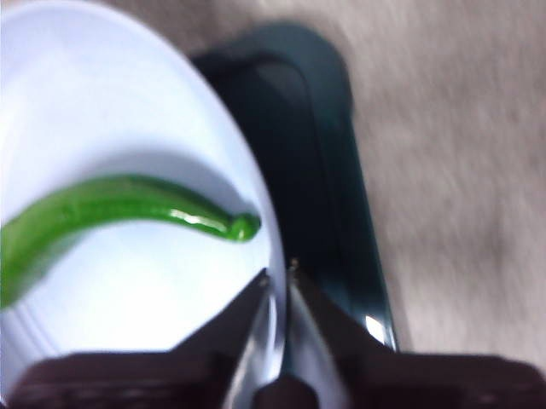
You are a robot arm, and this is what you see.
From where this photo was taken, how far away is the plate seen at (128, 315)?
174 millimetres
The surface at (335, 170) is how far from the camera?
125 millimetres
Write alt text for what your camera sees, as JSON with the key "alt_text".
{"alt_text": "A green pepper on a white plate that overlaps a dark tray on a greyish-brown surface, with dark gripper parts at the bottom edge."}
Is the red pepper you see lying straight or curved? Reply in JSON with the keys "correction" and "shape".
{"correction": "The pepper is green, not red.", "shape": "curved"}
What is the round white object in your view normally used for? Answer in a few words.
Holding or serving food
